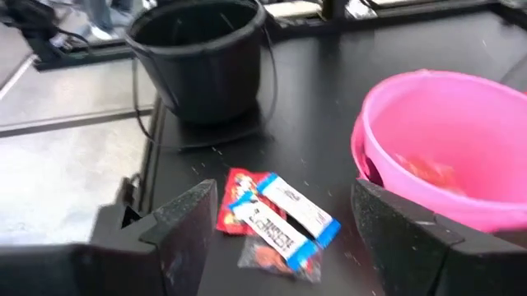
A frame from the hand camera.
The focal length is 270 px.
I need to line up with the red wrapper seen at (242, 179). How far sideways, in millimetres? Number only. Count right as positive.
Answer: -35
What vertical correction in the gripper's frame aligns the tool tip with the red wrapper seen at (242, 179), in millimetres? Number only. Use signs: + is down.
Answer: 91
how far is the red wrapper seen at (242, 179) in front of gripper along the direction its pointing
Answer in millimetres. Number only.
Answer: 185
